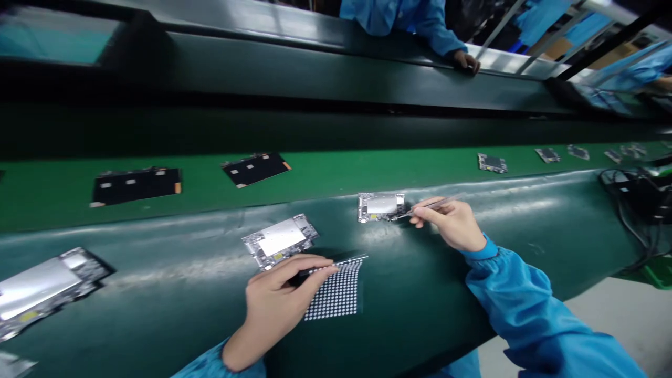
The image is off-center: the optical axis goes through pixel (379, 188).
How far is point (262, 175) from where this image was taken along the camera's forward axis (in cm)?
30.0

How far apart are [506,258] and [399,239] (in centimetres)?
16.2

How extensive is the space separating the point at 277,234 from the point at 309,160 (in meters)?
0.190

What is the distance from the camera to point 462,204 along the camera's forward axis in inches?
10.28

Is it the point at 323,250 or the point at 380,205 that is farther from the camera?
the point at 380,205

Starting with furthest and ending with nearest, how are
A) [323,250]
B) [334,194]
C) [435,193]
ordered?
[435,193] → [334,194] → [323,250]

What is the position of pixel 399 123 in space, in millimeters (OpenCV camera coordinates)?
(57, -252, 485)

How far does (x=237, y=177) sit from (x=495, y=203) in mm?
545

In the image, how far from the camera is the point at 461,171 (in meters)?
0.429

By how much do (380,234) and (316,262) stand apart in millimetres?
125

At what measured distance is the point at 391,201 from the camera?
12.82 inches

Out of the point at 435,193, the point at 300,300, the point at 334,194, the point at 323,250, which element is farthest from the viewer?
the point at 435,193

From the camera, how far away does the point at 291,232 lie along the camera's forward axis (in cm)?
26.8

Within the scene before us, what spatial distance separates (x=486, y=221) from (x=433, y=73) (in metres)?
0.717

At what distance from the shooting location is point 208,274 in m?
0.230

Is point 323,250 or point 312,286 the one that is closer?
point 312,286

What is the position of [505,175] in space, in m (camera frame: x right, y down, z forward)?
(0.348, -0.049, 0.460)

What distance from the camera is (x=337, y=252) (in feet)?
0.905

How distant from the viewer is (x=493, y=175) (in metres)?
0.449

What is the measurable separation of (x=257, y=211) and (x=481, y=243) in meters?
0.347

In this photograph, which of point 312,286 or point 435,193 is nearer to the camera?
point 312,286

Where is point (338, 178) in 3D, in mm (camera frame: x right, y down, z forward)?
(-82, -27, 333)

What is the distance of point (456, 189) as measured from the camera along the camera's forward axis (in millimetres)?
382
